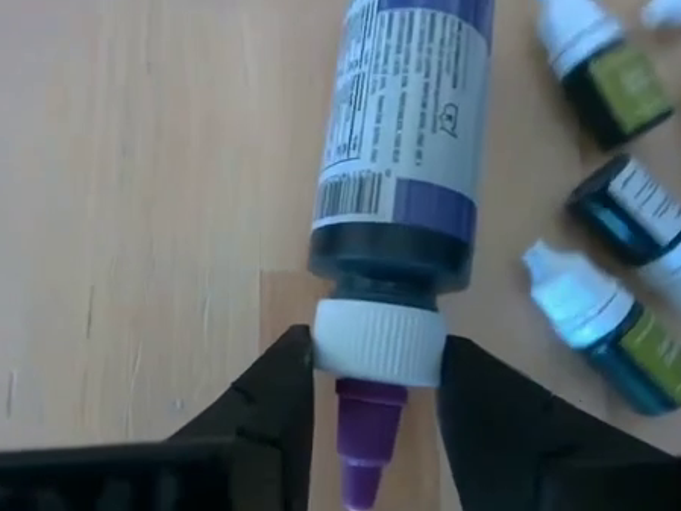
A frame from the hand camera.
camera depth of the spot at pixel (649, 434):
5 inches
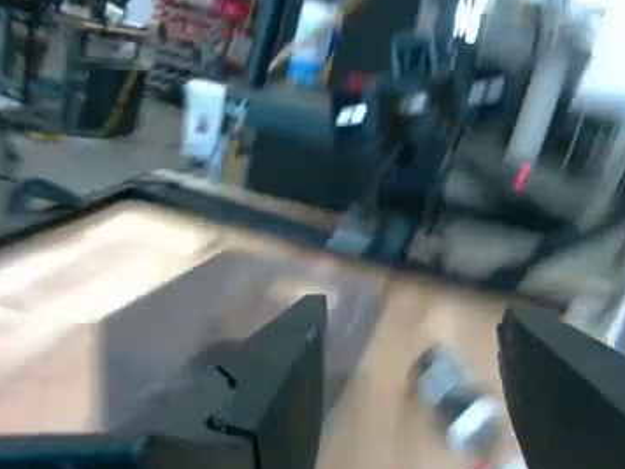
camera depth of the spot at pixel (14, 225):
19 inches
